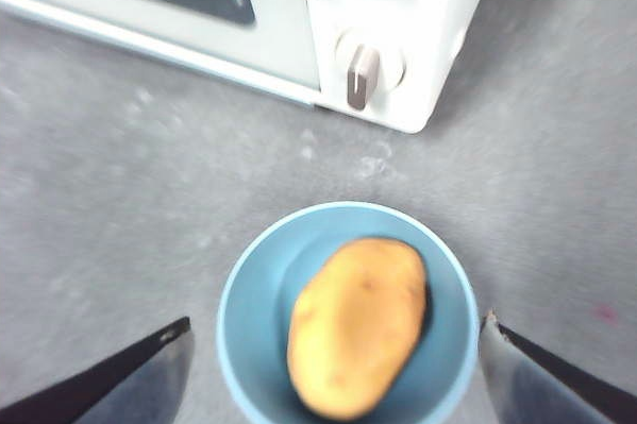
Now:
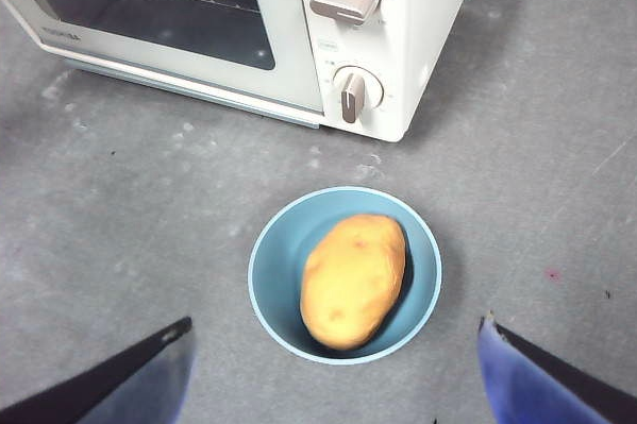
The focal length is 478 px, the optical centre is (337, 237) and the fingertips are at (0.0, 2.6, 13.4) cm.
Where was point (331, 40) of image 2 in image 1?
out of view
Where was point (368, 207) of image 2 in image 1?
[379, 228]
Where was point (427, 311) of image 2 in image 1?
[456, 382]
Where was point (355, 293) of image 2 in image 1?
[362, 354]
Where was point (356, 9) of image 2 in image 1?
out of view
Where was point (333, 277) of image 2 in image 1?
[332, 331]
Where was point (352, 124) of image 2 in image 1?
[360, 111]
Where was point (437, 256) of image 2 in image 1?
[469, 301]
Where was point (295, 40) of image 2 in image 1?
out of view
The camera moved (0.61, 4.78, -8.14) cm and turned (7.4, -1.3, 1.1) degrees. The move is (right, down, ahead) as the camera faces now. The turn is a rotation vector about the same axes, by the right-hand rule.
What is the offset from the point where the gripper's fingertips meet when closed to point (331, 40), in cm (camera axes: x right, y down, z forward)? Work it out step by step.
In image 1: out of view, so can't triangulate
Depth ≈ 30.2 cm
Right of the camera = (x - centre x) × depth / focal length = (331 - 337) × 30.2 / 478 = -0.4 cm
Down from the camera = (y - centre y) × depth / focal length = (40 - 237) × 30.2 / 478 = -12.4 cm
Offset = (right, down, depth) - fingertips = (-0.4, -12.4, 30.2) - (0.0, 2.6, 13.4) = (-0.4, -15.0, 16.8) cm
Between the fingers? no
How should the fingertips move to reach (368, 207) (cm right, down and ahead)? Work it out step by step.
In image 1: (379, 228)
Lens distortion: small
Without the rotation = (379, 228) rotated by (-7.4, 1.3, -1.1) degrees = (391, 289)
Disparity in y = 289 - 207 = 82 px
Pixels from centre = 289 - 237 = 52 px
Depth = (focal length × move down - pixels from centre × move ahead) / disparity = (478 × 4.78 - 52 × (-8.14)) / 82 = (2284.84 - (-423.28)) / 82 = 2708.12 / 82 = 33.0 cm
Right of the camera = (x - centre x) × depth / focal length = (368 - 337) × 33.0 / 478 = 2.1 cm
Down from the camera = (y - centre y) × depth / focal length = (207 - 237) × 33.0 / 478 = -2.1 cm
Offset = (right, down, depth) - fingertips = (2.1, -2.1, 33.0) - (0.0, 2.6, 13.4) = (2.1, -4.7, 19.6) cm
Between the fingers? no
